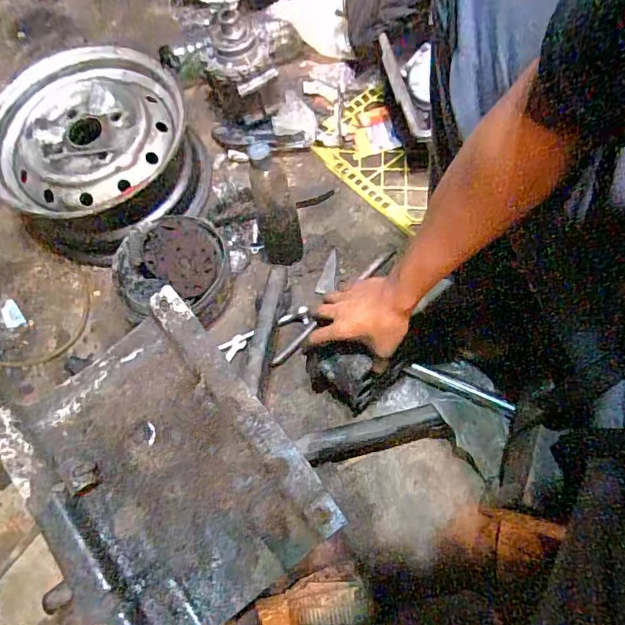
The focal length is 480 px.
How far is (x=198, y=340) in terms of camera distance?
14.64 inches

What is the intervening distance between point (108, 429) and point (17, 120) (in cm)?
72.7

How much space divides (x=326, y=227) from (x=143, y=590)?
0.684 m

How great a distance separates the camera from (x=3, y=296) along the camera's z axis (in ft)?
2.856

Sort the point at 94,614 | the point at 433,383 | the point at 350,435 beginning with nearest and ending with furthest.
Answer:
1. the point at 94,614
2. the point at 350,435
3. the point at 433,383

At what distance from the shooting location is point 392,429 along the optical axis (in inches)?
25.93

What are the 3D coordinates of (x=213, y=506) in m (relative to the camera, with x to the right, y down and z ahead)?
(-0.073, 0.146, 0.340)

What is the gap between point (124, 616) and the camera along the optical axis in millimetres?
299

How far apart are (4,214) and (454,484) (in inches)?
36.88

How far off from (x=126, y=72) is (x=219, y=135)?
183 mm

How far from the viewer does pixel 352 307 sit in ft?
1.962

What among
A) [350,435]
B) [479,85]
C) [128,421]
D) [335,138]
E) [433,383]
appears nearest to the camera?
[128,421]

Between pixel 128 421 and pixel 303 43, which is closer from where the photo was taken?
pixel 128 421

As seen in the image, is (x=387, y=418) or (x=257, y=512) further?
(x=387, y=418)

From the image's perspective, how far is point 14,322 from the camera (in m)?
0.852

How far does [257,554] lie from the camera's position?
32.1cm

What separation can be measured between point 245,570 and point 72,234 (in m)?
0.758

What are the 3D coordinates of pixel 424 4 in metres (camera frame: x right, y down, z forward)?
(0.199, -0.533, 0.926)

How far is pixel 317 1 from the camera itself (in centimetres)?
100.8

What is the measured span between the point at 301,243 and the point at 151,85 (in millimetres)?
378

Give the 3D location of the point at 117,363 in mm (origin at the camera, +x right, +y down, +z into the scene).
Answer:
(-156, 44, 381)

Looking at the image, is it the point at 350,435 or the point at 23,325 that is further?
the point at 23,325

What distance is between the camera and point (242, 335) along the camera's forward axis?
2.651 feet
